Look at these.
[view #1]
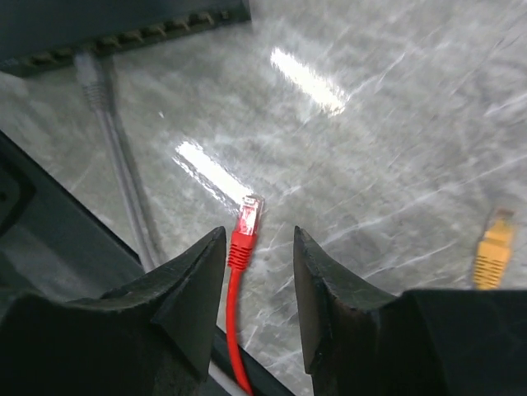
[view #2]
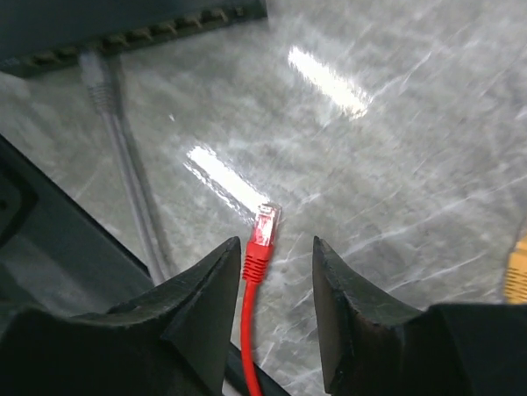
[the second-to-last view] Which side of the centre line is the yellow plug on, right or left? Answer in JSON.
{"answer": "right"}
